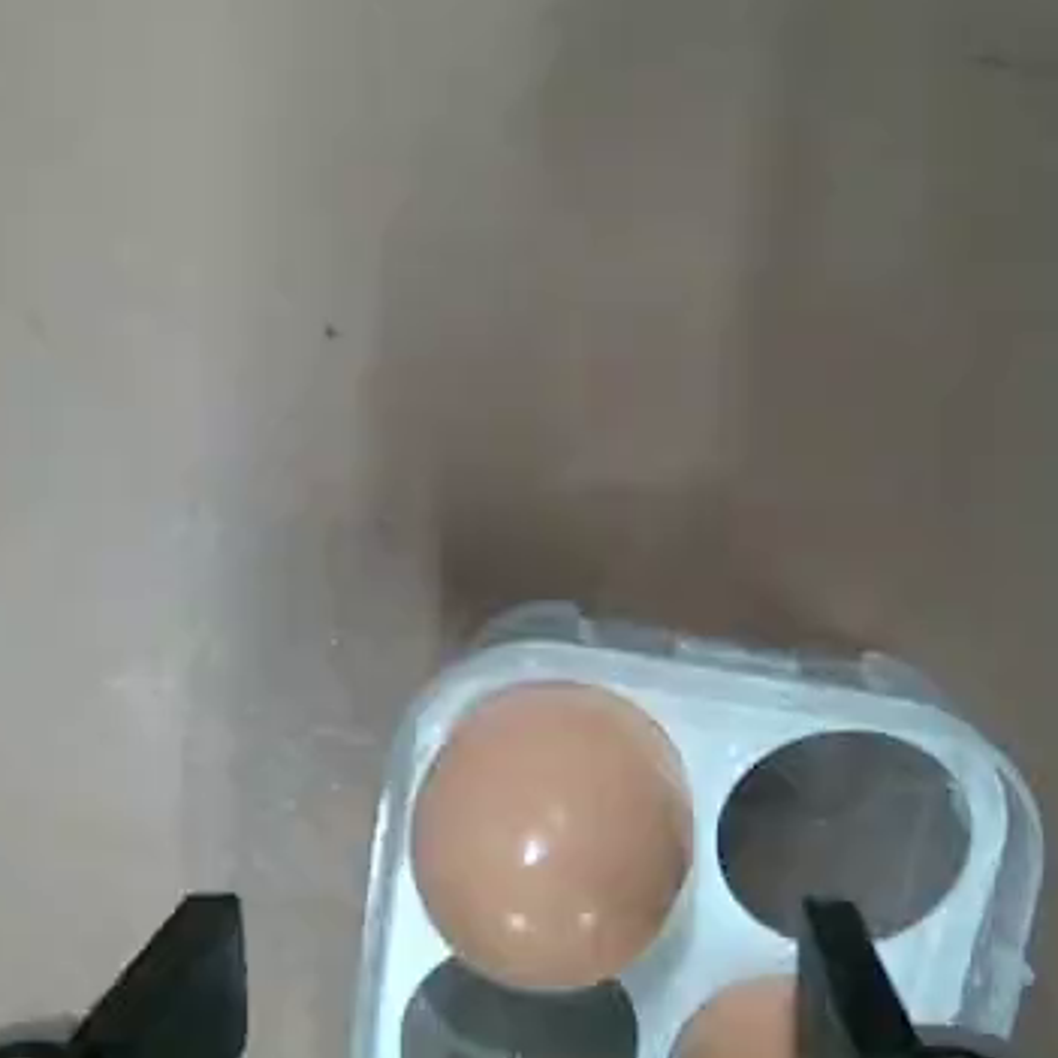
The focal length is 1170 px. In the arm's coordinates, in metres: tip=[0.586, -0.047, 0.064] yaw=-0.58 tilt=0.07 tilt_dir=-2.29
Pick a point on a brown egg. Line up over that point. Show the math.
Brown egg: at (556, 809)
Where the gripper would land: (533, 915)
Offset right in the image ~ 0.003 m
Offset up in the image ~ 0.014 m
Image right, in the arm's axes = (cos(yaw), sin(yaw)) = (cos(-0.58), sin(-0.58)) = (0.836, -0.548)
Image up, in the arm's axes = (-sin(yaw), cos(yaw)) = (0.548, 0.836)
Move = offset right * image right + offset up * image up = 0.003 * (0.836, -0.548) + 0.014 * (0.548, 0.836) = (0.010, 0.010) m
Goal = tip + move = (0.586, -0.047) + (0.010, 0.010) = (0.596, -0.037) m
Length of the move = sqrt(0.010**2 + 0.010**2) = 0.014 m
Lined up before moving (within 0.02 m)? 0.014 < 0.02, so yes
